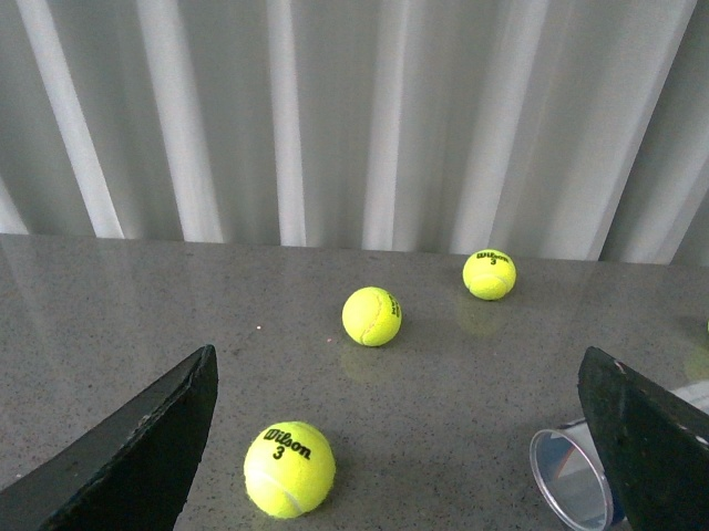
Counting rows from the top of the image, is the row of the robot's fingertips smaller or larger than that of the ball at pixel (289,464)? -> smaller
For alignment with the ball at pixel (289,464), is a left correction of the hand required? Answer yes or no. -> yes
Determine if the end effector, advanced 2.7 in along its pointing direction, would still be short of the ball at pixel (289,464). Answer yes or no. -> yes
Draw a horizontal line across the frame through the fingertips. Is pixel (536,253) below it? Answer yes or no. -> no
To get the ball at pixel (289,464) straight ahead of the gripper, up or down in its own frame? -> down
